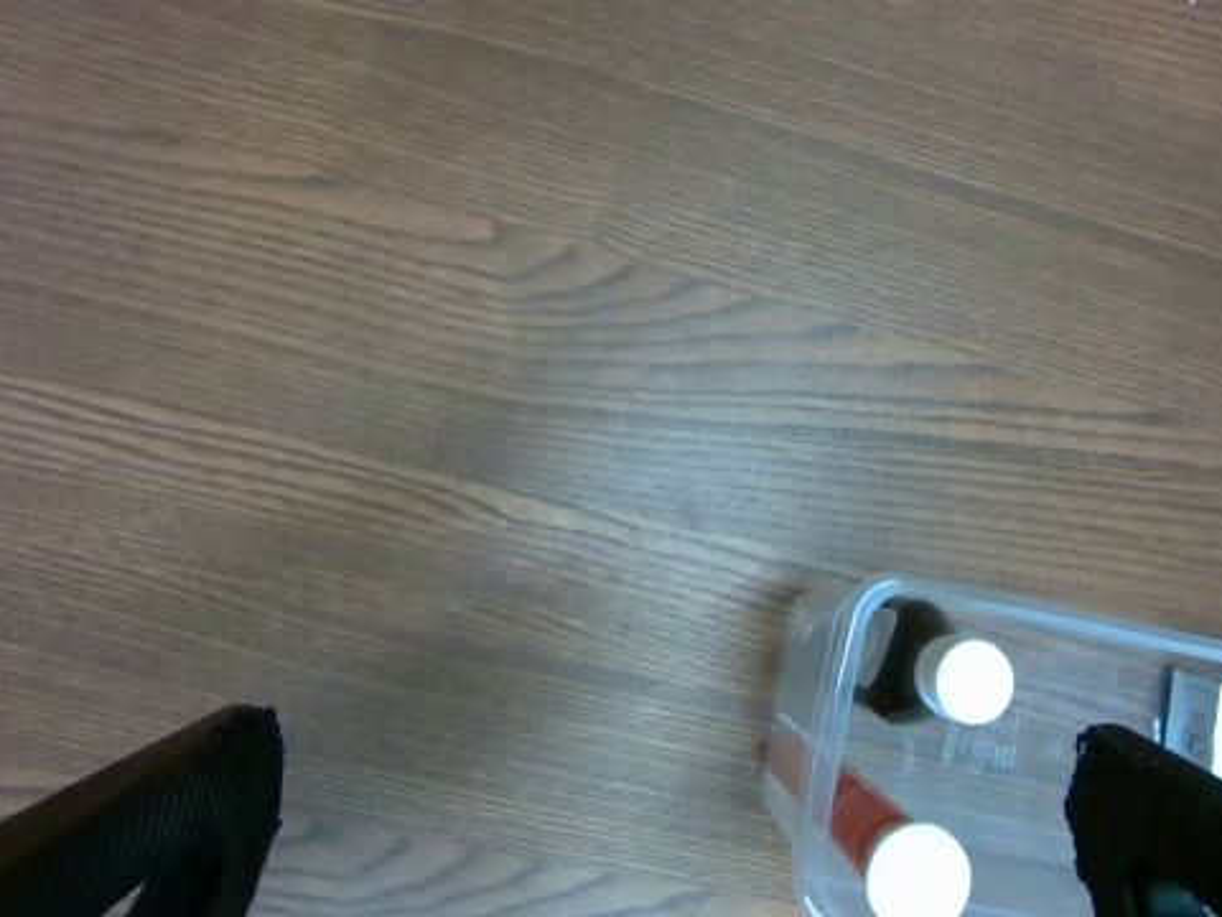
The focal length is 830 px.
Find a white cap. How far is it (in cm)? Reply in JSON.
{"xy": [915, 862], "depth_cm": 25.1}
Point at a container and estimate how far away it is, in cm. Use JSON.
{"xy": [966, 778], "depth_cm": 41.1}
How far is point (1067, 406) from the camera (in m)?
0.437
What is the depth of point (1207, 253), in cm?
45.8
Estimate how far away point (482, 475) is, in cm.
38.5
